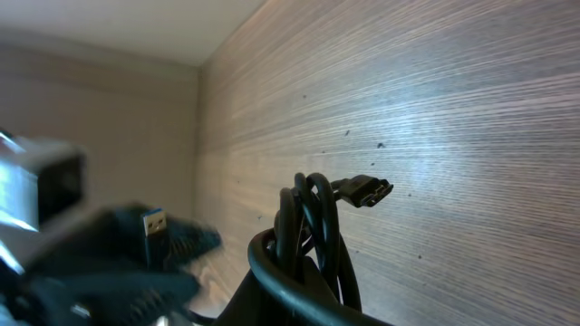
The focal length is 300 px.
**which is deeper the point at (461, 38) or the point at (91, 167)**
The point at (91, 167)

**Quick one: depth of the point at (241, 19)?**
0.615 metres

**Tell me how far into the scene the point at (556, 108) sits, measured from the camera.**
0.178 metres

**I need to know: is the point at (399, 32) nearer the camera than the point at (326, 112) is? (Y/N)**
Y

